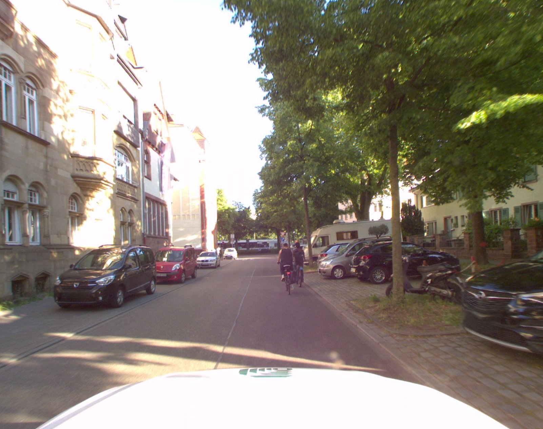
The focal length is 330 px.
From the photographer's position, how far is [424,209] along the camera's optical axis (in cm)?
3398

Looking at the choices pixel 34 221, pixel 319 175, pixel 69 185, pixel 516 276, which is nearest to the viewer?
pixel 516 276

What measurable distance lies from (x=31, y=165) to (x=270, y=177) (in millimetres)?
11611

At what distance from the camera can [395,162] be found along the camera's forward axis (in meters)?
7.32

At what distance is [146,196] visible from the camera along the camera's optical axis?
2207 centimetres

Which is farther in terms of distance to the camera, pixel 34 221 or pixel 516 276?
pixel 34 221

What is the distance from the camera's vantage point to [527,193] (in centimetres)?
2104

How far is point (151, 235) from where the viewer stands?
2263 centimetres

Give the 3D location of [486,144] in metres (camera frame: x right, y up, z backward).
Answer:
(3.83, 1.21, -6.15)

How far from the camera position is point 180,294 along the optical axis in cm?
1181

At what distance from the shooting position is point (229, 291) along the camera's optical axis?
460 inches

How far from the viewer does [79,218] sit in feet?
44.7

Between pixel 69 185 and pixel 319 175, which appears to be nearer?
pixel 69 185

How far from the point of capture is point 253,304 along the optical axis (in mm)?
8897

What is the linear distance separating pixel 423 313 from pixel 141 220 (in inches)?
719

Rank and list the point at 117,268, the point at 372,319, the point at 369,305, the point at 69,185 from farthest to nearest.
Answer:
the point at 69,185, the point at 117,268, the point at 369,305, the point at 372,319

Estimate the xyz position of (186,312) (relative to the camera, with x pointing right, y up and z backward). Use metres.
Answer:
(-2.13, -2.41, -7.95)

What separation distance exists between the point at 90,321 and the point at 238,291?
5.29 meters

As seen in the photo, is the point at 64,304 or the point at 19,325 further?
the point at 64,304

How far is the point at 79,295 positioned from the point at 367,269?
916cm

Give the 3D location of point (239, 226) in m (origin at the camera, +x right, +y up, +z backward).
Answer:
(-6.49, -2.50, -65.54)

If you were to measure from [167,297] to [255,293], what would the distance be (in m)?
3.06

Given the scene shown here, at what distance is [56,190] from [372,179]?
2381 cm
